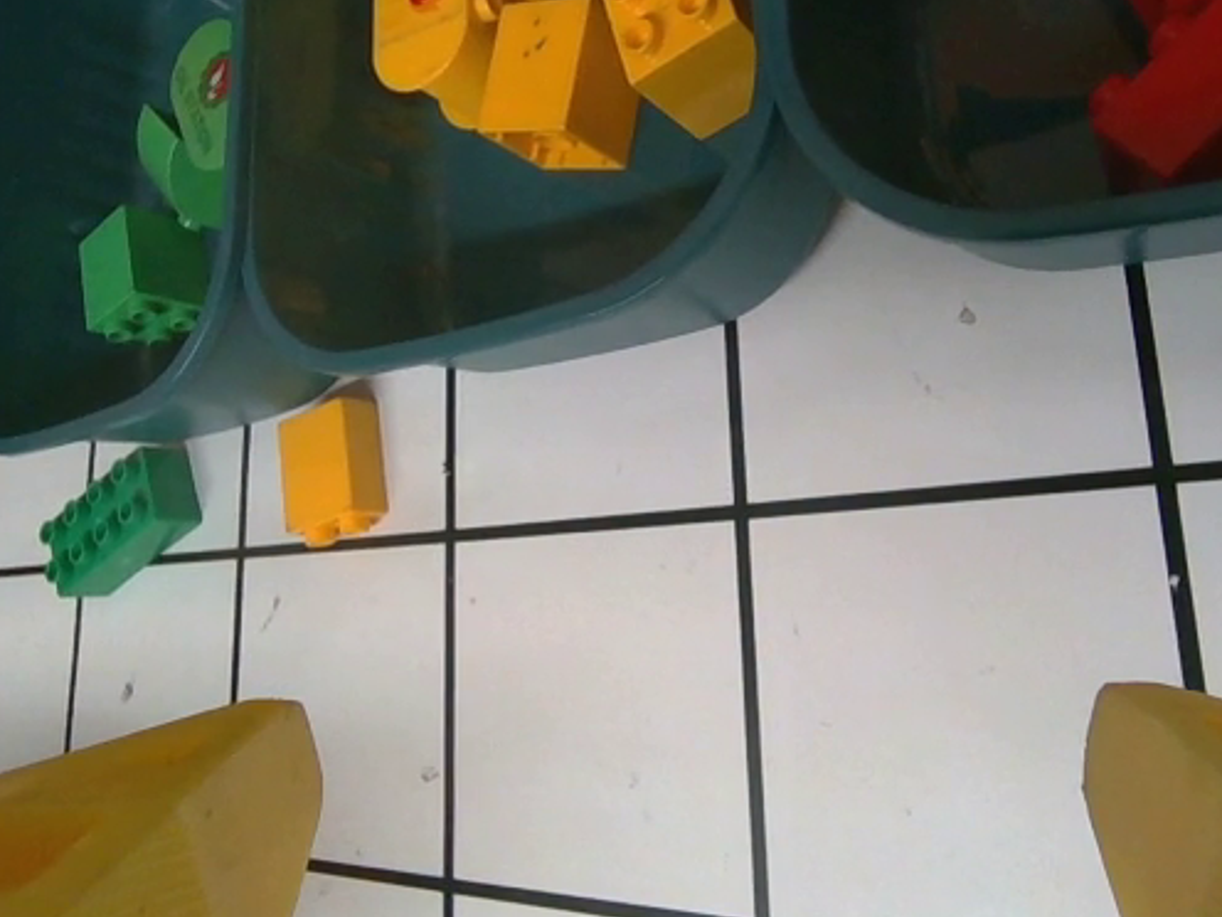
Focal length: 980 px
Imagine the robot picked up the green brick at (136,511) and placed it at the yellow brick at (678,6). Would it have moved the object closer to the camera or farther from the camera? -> closer
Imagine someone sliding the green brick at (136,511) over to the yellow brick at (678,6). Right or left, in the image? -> right
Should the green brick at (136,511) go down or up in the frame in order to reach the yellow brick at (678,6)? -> up
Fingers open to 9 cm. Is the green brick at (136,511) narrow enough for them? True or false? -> true
